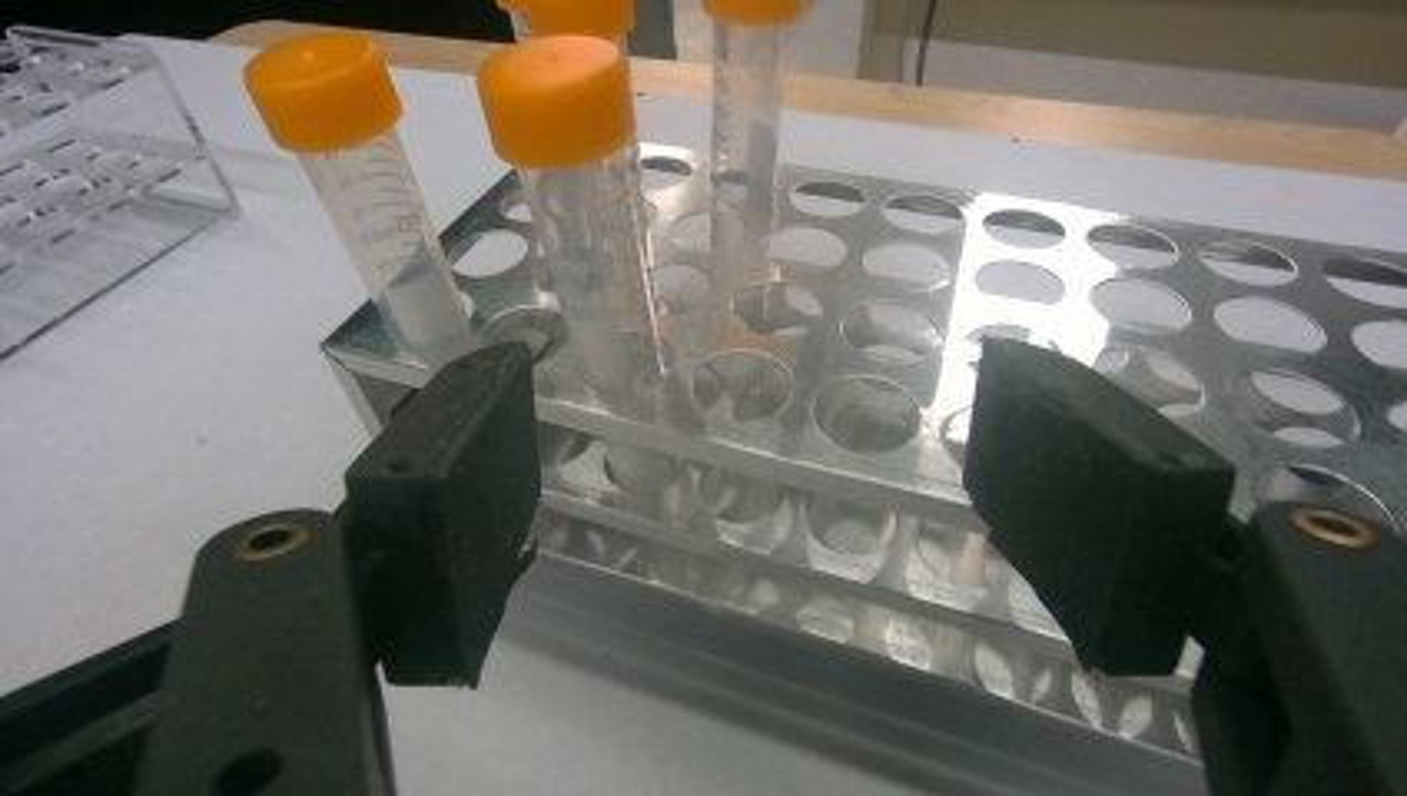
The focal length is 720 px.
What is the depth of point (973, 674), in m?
0.14
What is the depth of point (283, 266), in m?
0.30
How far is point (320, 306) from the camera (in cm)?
28.0
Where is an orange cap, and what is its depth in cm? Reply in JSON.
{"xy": [320, 87], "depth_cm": 10.8}
